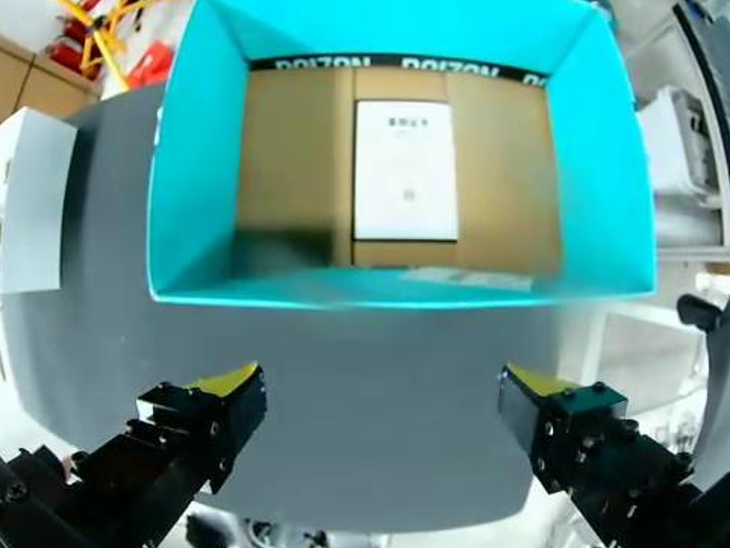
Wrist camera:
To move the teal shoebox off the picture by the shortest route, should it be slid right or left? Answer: left
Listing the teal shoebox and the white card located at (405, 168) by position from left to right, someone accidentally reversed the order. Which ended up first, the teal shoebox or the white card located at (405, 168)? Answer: the white card
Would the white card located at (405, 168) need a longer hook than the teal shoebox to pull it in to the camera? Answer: yes
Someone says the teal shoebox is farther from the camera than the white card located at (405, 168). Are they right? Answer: no
